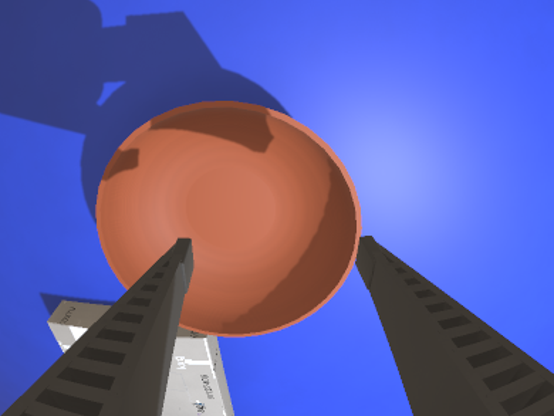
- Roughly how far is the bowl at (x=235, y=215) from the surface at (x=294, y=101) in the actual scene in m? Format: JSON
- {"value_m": 0.083}
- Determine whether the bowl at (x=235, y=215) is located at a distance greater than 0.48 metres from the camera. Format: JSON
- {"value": false}
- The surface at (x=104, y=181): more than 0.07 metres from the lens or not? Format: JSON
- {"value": true}
